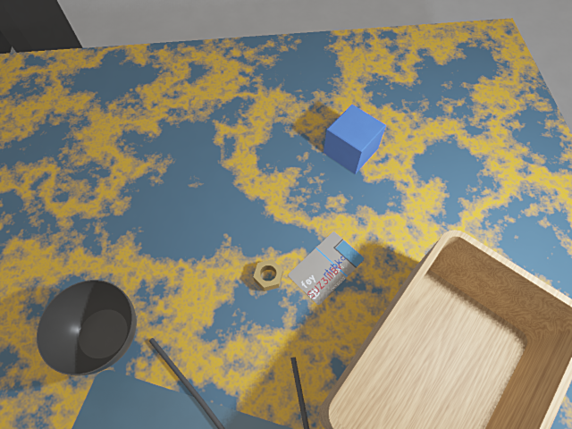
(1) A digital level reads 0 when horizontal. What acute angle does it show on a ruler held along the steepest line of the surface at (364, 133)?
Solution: 0 degrees
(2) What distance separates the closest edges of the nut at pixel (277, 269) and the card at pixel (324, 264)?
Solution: 0.007 metres
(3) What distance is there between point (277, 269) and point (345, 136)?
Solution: 0.195 metres
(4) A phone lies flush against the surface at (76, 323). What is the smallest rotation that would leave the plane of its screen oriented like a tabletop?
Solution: 47 degrees
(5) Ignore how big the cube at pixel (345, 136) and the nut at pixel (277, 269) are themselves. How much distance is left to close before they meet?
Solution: 0.175 metres
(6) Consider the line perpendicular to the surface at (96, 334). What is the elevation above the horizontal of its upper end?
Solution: 90 degrees
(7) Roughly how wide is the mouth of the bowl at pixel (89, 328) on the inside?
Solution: 0.097 metres
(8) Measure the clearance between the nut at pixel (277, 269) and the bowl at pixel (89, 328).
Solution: 0.138 metres
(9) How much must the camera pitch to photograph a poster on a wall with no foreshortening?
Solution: 64 degrees
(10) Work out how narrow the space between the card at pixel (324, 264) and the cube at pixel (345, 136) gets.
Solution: 0.095 metres
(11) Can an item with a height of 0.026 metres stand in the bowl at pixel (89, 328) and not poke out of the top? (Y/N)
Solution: Y
